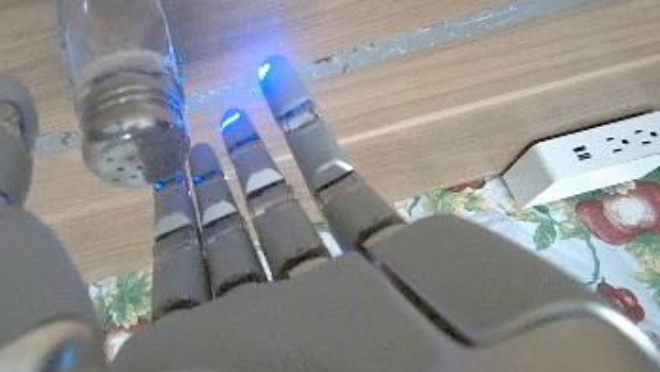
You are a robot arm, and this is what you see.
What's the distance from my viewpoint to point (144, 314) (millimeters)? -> ~450 mm
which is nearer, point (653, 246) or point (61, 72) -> point (61, 72)
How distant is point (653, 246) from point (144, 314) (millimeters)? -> ~553 mm
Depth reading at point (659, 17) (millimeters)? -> ~372 mm
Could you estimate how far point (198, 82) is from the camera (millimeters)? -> ~246 mm
